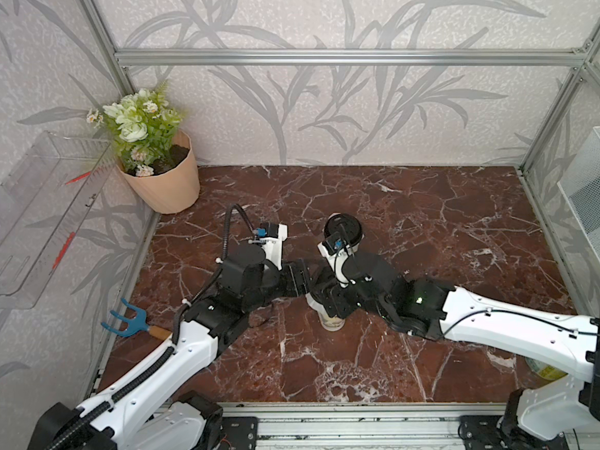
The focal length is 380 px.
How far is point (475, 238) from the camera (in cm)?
106.3
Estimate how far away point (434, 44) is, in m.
0.959
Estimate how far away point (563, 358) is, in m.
0.441
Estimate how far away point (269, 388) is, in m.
0.812
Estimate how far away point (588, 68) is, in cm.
95.3
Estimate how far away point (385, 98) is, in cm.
108.9
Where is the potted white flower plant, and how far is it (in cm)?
(157, 157), 104.2 cm
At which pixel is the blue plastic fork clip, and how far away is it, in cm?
(137, 324), 90.2 cm
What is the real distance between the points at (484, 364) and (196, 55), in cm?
100.7
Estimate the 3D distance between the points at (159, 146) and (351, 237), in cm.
56.4
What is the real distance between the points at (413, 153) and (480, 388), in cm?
70.5
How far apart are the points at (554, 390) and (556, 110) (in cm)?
80.2
